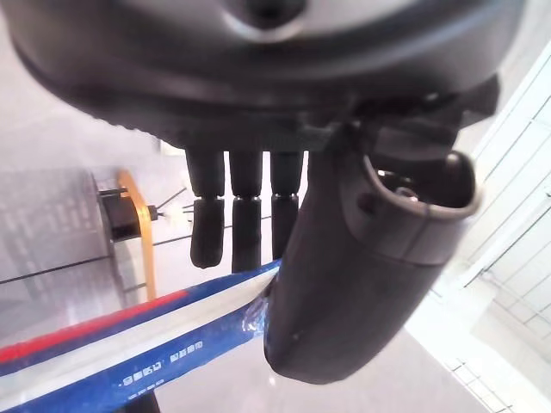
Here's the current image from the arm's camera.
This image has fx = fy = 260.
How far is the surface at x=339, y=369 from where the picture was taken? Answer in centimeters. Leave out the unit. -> 8.6
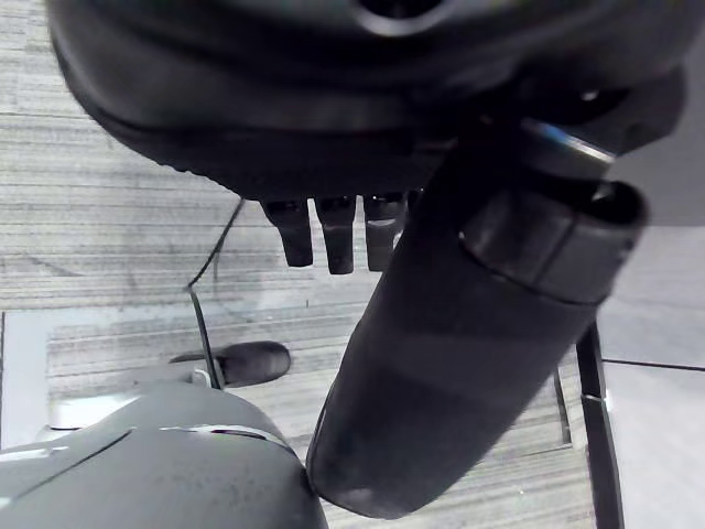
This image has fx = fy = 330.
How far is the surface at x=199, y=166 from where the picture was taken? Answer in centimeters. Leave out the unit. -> 7.0
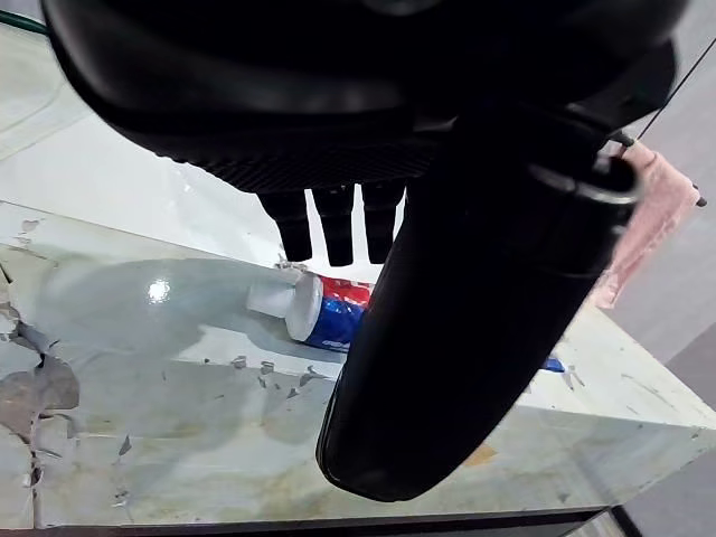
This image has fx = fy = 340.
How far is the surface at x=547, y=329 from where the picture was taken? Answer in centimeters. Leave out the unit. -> 6.2
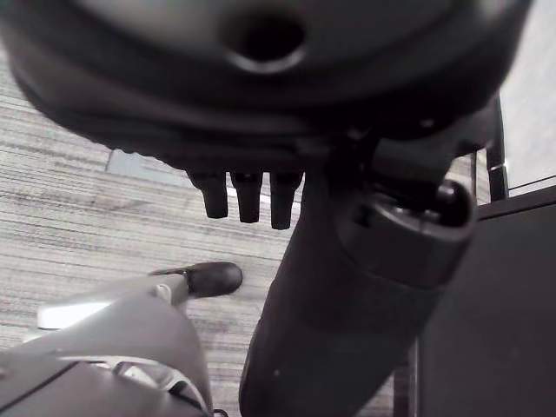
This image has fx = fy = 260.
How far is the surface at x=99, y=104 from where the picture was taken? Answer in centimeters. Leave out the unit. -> 5.6
